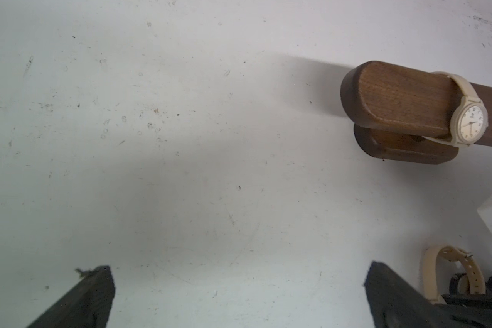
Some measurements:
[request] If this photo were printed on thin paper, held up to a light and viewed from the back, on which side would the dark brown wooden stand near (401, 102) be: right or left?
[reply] left
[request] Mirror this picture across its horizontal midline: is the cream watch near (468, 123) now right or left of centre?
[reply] right
